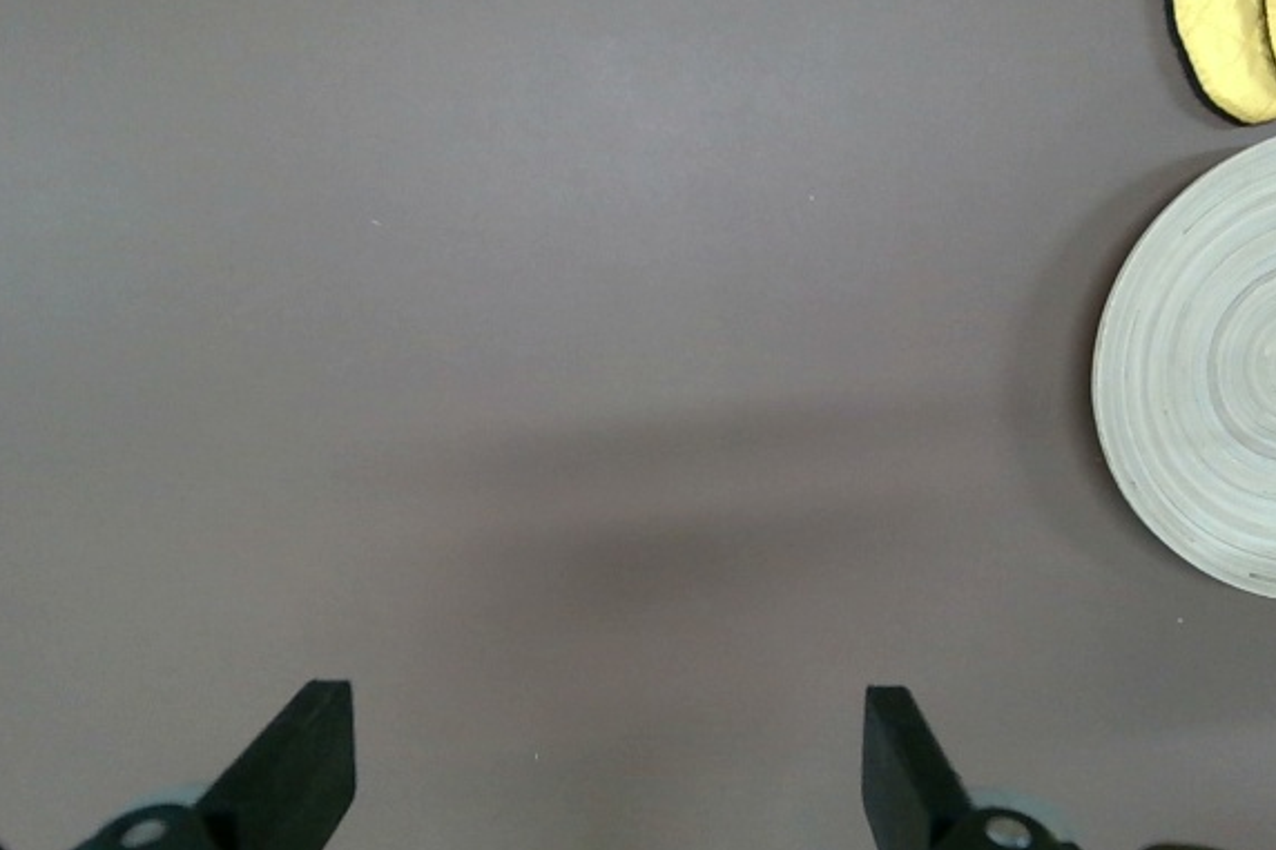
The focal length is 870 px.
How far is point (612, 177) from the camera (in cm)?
54.9
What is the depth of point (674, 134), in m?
0.545
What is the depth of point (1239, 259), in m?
0.529
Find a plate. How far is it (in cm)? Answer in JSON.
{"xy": [1223, 378], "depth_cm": 54.5}
